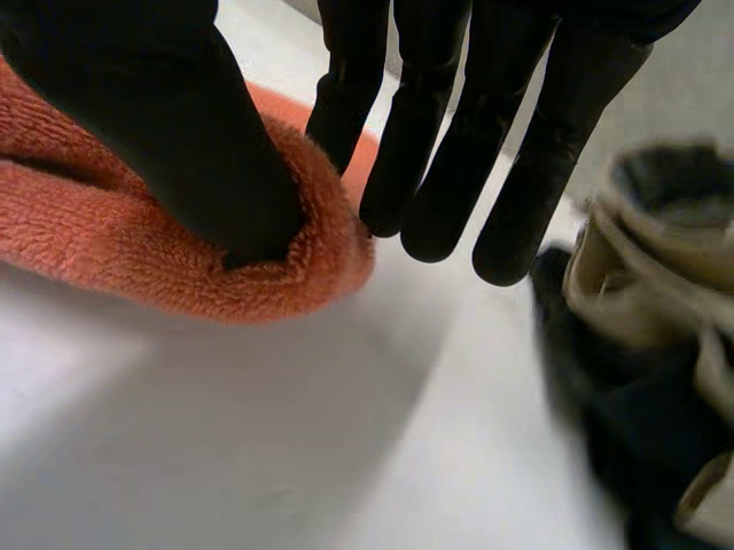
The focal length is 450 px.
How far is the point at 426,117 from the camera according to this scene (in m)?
0.135

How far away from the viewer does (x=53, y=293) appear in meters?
0.139

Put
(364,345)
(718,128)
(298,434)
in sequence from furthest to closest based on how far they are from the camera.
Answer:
(718,128) → (364,345) → (298,434)

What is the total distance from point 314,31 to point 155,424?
1.905 feet

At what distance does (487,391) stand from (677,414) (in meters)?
0.072

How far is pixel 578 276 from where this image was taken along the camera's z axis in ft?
0.795

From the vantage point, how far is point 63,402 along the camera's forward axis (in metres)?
0.118

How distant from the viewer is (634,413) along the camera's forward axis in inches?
7.21

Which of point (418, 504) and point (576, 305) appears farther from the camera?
point (576, 305)

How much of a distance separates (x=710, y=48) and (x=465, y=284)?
0.470 meters

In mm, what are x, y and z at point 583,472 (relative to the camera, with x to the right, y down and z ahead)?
(93, 85, 189)

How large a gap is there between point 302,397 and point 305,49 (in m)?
0.437

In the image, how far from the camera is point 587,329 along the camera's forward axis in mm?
231

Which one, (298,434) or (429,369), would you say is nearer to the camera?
(298,434)

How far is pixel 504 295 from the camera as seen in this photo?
0.895 ft

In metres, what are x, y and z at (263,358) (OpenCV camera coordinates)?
(-0.035, 0.030, 0.158)

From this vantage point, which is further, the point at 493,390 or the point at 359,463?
the point at 493,390

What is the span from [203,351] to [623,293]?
176mm

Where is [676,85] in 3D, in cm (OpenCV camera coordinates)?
(36.1, -21.5, 51.6)

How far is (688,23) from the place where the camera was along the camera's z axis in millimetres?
491

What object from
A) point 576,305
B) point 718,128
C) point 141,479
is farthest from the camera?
point 718,128

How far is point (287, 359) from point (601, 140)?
1.828 feet

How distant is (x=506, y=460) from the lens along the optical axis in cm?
17.4
